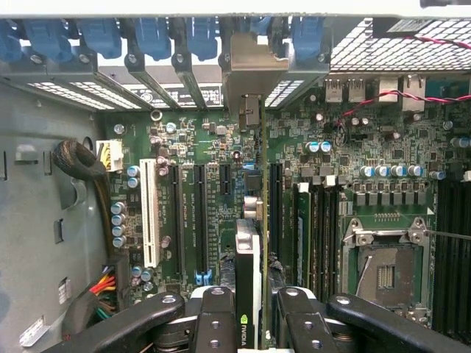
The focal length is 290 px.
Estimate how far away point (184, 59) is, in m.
0.123
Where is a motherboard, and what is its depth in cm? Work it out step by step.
Position in the image: (352, 179)
Opposite edges: (111, 184), (436, 211)
Size in pixels = √((436 - 111)² + (211 - 184)²) = 326 px
Actual size ≈ 27.4 cm
Depth = focal length × actual size / size in pixels = 290 × 27.4 / 326 = 24.4 cm
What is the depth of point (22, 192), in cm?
14.7
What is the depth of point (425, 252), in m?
0.246
